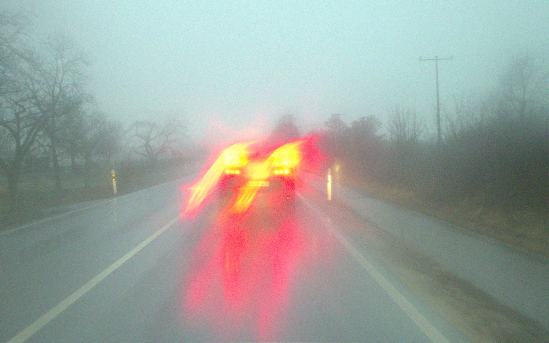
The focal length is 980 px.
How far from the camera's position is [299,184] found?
21382mm

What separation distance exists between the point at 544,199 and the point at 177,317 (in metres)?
15.6

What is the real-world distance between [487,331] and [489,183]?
71.4 ft

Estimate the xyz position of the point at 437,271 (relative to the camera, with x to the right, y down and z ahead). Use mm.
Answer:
(2242, 1401, 13284)

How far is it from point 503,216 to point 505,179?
279 cm

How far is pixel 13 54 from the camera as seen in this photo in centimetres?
2735

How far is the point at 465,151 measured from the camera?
101 ft

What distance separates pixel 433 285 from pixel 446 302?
6.06 feet

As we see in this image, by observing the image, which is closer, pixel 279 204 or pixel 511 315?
pixel 511 315

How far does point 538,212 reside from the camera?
22351mm

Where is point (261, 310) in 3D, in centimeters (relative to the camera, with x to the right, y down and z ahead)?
(-24, 307, 2115)

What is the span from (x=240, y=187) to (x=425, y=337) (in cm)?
1306

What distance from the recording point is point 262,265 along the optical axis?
2127 cm

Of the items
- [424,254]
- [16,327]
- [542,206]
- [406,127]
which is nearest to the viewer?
[16,327]

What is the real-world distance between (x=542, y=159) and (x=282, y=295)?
7.68 meters

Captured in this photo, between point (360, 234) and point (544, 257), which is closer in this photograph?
point (544, 257)

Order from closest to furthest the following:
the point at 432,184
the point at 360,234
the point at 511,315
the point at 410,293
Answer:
the point at 511,315 → the point at 410,293 → the point at 360,234 → the point at 432,184

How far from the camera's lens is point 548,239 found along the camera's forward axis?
782 inches

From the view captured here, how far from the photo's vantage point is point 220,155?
21.3 meters

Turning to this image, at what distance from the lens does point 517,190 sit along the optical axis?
2718 cm

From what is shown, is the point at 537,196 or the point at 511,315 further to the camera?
the point at 537,196

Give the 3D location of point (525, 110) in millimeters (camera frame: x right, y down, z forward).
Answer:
(6652, -1505, 25811)

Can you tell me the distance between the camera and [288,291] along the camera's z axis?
21.3m
